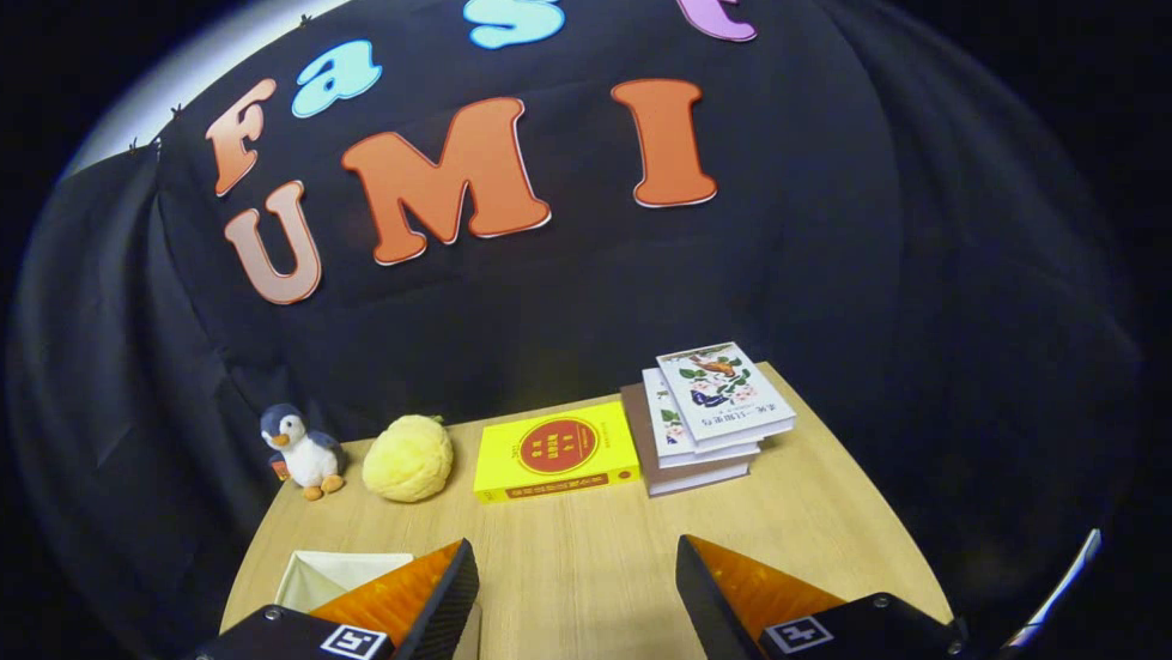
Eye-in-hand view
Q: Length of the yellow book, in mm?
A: 260mm
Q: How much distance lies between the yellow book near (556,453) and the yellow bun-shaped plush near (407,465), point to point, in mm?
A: 245mm
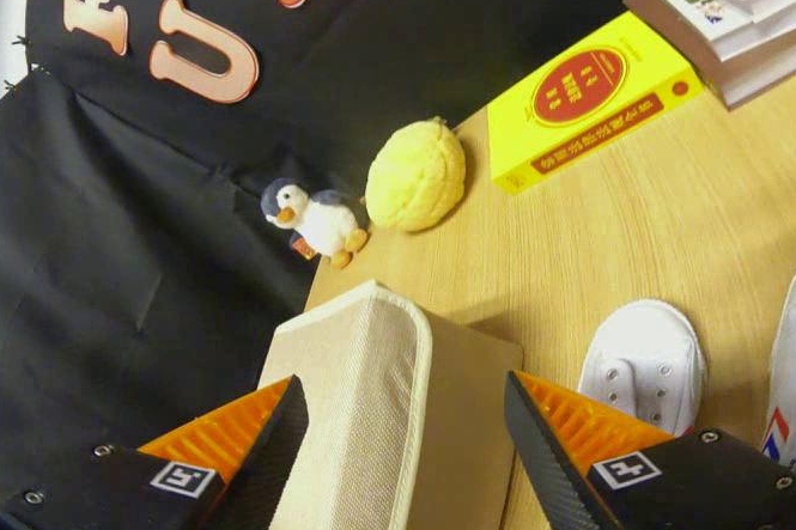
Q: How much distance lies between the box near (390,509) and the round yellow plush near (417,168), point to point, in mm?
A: 438mm
